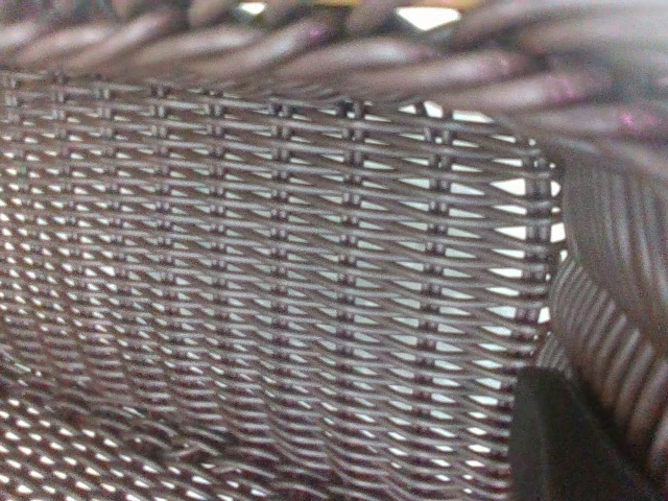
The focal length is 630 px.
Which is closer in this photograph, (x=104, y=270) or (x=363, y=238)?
(x=363, y=238)

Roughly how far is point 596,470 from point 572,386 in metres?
0.027

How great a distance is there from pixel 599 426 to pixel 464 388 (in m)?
0.112

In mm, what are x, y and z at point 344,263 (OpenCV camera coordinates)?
(6, 3, 212)

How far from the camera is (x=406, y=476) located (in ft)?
0.741

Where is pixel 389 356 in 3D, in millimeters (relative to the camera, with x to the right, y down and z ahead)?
(21, 34, 214)

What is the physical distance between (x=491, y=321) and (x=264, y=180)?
8.8 cm

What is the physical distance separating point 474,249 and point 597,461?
11.1 cm

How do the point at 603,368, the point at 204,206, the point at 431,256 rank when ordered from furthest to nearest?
the point at 204,206 → the point at 431,256 → the point at 603,368

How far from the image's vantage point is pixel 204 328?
0.794 ft

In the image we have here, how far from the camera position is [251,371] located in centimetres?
23.9

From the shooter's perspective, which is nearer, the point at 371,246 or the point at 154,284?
the point at 371,246

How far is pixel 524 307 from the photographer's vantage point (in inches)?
7.68

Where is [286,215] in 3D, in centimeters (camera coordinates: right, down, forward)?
(-1.4, -1.4, 21.6)

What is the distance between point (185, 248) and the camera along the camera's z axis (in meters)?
0.236

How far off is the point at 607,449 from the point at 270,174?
0.478 feet

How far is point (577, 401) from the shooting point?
4.21 inches

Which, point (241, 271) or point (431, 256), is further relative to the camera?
point (241, 271)

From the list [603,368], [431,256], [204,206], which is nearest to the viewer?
[603,368]

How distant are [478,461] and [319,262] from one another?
0.281ft

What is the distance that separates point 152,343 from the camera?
10.01 inches

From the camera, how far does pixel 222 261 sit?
0.755 ft

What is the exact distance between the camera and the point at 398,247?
0.668ft
